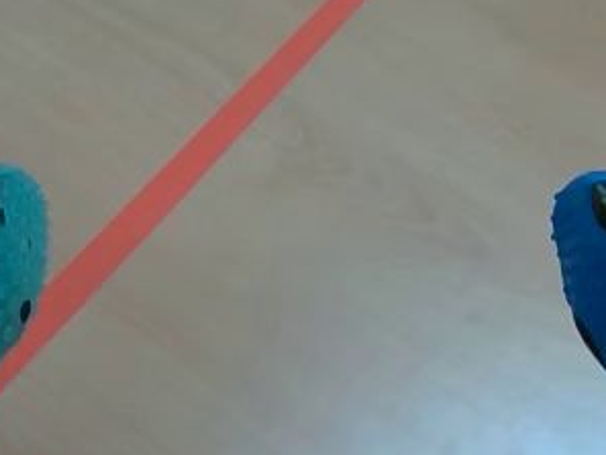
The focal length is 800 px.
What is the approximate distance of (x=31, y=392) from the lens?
361 millimetres

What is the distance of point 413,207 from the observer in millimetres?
442

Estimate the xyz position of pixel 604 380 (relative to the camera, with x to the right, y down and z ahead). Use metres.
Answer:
(0.154, 0.078, 0.399)

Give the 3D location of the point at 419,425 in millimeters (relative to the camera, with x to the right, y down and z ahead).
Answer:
(54, 92, 375)

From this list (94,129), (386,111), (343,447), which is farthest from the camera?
(386,111)

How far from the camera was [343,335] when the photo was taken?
0.395 meters

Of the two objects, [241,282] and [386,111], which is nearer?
[241,282]

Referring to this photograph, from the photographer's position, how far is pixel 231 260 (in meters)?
0.410

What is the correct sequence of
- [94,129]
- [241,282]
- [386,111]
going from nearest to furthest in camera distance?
[241,282], [94,129], [386,111]

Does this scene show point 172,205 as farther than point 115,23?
No

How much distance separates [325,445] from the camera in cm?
36.5

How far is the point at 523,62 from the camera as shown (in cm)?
52.0

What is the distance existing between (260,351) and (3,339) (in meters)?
0.266

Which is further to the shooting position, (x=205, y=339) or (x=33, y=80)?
(x=33, y=80)

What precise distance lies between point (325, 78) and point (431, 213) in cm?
11.0

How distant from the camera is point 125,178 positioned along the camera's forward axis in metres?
0.428

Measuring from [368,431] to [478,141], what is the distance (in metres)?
0.194

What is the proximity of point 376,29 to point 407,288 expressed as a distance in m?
0.191

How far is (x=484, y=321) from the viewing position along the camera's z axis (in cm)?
40.9

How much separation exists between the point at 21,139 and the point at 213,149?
3.93 inches

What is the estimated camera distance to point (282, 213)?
42.8cm

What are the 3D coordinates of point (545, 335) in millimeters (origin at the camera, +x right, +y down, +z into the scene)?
(126, 56, 409)

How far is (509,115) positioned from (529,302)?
0.133m
